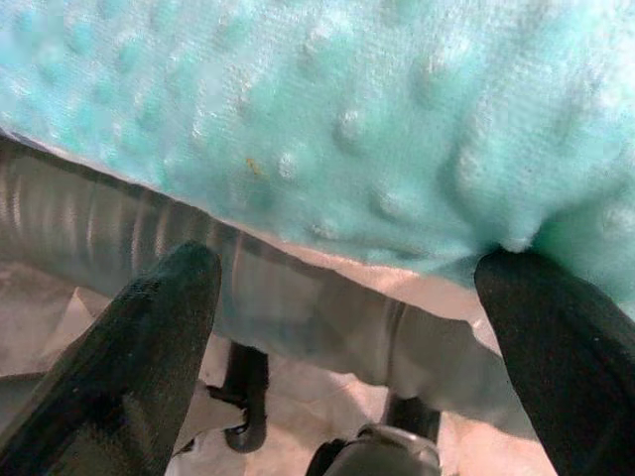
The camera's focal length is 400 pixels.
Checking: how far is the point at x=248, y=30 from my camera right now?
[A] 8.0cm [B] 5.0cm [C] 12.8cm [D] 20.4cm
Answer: A
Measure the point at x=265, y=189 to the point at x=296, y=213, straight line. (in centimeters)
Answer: 0.9cm
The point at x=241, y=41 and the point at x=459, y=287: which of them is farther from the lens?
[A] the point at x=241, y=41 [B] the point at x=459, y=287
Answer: B
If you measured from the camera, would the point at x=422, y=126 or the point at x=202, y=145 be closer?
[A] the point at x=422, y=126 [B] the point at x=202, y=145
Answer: A
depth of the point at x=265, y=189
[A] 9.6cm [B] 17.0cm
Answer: A
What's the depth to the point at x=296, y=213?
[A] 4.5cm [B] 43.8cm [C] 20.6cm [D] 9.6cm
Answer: D
